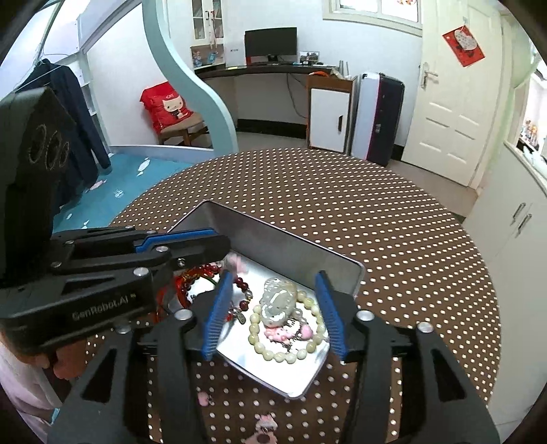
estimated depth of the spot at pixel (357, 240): 23cm
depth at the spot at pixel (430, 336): 6cm
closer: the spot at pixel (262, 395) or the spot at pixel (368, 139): the spot at pixel (262, 395)
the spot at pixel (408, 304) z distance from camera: 16cm
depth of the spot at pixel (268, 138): 212cm
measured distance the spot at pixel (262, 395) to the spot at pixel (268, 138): 225cm
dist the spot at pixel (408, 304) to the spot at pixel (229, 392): 18cm
